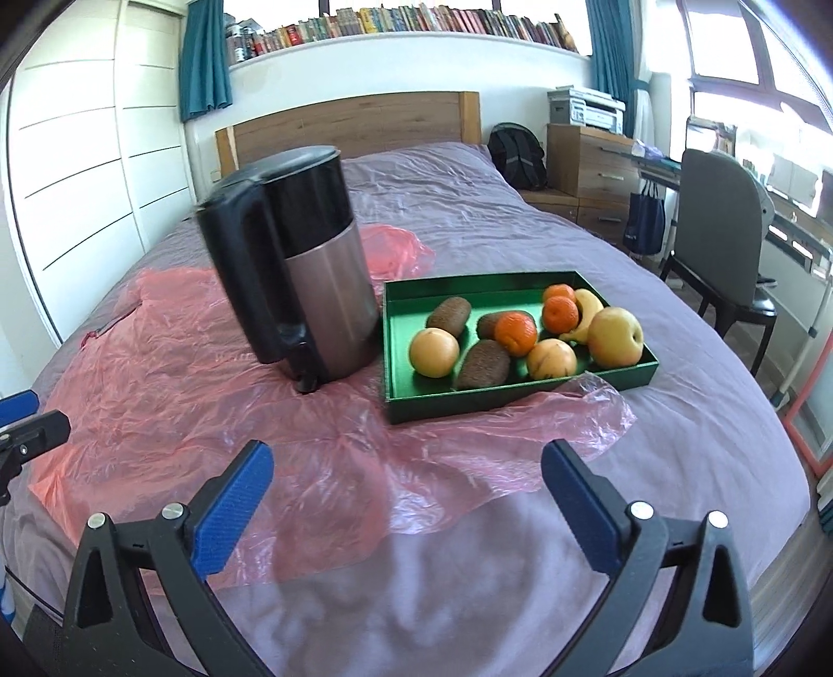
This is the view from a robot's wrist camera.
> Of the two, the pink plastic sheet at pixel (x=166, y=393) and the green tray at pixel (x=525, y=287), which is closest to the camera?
The pink plastic sheet is the nearer one.
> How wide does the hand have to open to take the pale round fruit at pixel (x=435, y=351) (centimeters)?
Best guess: 4.9 centimeters.
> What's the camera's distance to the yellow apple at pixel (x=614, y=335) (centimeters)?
Somewhere near 28.3 centimeters.
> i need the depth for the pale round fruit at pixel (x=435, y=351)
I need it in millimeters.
Somewhere near 312 millimeters.
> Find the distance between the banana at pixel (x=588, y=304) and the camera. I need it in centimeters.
Roughly 36.4 centimeters.
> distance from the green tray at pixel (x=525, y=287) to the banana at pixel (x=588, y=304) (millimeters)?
That's roughly 107 millimeters.
